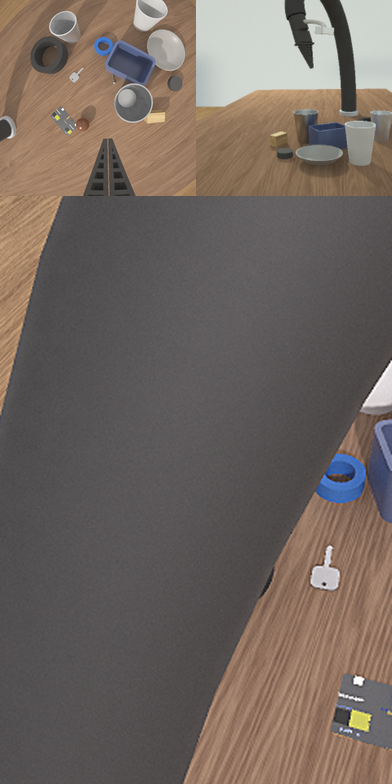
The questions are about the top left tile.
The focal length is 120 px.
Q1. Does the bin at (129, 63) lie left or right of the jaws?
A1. right

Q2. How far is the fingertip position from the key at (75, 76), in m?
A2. approximately 0.276m

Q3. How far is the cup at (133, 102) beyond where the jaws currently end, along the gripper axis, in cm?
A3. approximately 22.9cm

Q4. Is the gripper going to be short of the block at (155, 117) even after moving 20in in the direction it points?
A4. no

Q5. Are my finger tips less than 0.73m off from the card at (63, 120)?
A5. yes

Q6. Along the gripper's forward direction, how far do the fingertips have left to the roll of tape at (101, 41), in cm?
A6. approximately 28.2cm

